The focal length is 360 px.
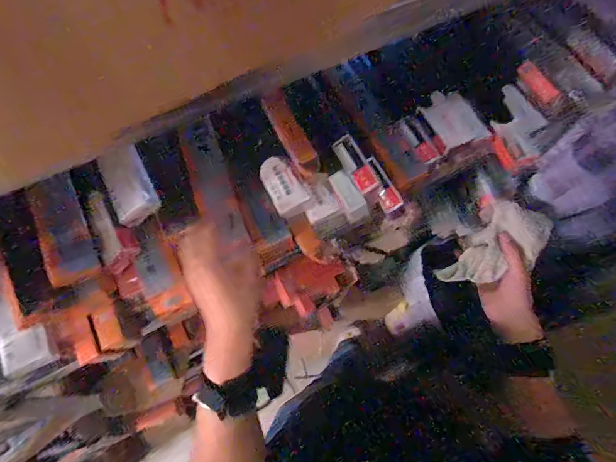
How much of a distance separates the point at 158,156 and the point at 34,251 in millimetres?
161

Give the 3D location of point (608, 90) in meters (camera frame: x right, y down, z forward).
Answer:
(0.485, -0.227, 0.585)

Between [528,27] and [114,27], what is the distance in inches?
22.05

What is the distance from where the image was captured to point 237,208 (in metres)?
0.45

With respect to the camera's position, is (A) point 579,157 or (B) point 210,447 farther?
(A) point 579,157

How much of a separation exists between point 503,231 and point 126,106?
0.48 metres

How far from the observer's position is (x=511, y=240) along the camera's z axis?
449 millimetres

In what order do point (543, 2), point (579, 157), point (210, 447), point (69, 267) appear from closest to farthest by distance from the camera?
point (210, 447) < point (69, 267) < point (543, 2) < point (579, 157)

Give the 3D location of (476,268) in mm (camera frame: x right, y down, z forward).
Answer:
(215, 48, 460)

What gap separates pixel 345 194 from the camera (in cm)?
45.1

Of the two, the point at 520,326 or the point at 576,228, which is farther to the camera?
the point at 576,228

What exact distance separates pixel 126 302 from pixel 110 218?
10.0cm

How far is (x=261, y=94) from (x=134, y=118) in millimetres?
154

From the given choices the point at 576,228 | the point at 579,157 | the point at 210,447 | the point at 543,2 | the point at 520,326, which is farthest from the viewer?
the point at 576,228

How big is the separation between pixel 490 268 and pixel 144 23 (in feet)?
1.62

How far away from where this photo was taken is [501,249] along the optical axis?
17.66 inches

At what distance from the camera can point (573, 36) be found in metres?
0.53

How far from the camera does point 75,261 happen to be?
39.6cm

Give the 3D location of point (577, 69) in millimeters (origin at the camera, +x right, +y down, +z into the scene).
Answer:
(408, -244, 547)

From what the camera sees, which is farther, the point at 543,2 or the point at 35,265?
the point at 543,2

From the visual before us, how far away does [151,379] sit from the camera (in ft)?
2.04

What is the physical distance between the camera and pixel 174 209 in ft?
1.41

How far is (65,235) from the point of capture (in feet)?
1.28
